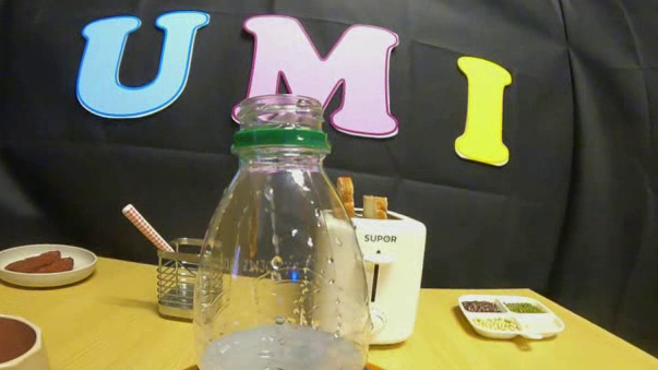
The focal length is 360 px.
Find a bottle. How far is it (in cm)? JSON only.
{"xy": [282, 315], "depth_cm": 10.1}
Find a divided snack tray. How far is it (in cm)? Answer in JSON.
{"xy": [505, 315], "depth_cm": 42.4}
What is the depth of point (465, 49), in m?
0.664
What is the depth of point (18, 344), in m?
0.171
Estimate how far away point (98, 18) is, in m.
0.661
